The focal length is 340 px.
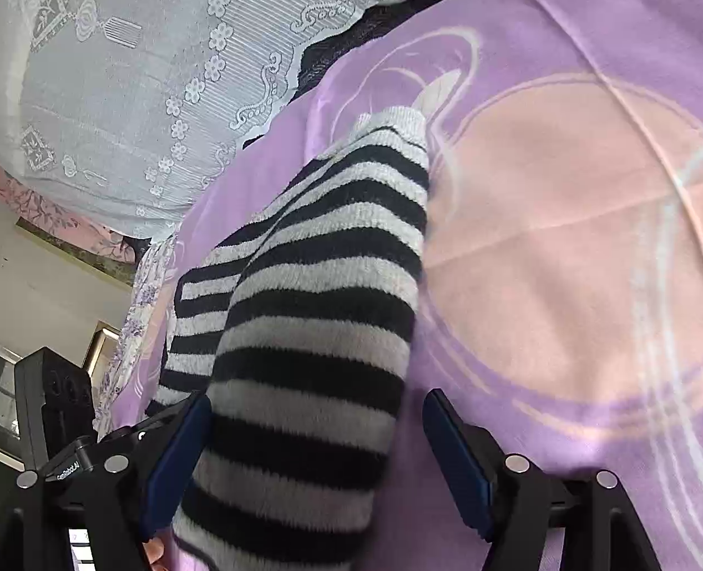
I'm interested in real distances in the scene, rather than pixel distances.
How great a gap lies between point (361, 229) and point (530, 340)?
7.6 centimetres

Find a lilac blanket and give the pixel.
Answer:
(594,95)

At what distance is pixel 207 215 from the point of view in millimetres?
457

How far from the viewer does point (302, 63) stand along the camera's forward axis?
434mm

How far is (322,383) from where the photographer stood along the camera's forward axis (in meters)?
0.106

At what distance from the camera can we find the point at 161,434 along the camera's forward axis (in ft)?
0.269

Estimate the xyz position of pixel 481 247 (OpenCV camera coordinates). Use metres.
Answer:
(0.050, -0.015, 0.124)

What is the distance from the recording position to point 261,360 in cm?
11.3

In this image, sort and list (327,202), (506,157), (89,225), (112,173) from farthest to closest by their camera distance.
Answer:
1. (89,225)
2. (112,173)
3. (327,202)
4. (506,157)

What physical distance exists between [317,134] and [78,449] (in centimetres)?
30.3

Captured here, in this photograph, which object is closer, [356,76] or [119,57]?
[356,76]

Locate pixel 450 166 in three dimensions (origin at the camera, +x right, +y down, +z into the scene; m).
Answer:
(0.048, -0.058, 0.155)

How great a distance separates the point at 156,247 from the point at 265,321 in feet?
3.141

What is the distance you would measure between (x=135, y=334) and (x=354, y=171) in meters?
0.760

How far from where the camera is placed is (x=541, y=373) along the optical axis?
0.089 meters

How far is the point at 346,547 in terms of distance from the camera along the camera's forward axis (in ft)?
0.291

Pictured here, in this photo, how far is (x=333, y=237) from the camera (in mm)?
138

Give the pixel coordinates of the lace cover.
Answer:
[122, 67]

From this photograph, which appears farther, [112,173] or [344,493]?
[112,173]
